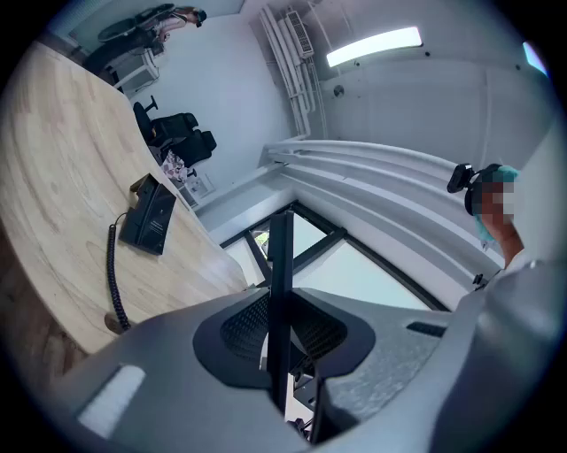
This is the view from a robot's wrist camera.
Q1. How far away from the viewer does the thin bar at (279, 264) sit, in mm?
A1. about 108 millimeters

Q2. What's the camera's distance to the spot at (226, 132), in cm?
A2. about 202.5 centimeters

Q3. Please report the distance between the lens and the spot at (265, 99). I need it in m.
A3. about 2.022 meters

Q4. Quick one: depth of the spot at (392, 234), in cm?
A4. about 88.0 centimeters

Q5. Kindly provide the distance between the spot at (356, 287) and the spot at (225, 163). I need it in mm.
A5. about 2726 millimeters

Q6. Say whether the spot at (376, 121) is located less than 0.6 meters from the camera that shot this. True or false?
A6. false

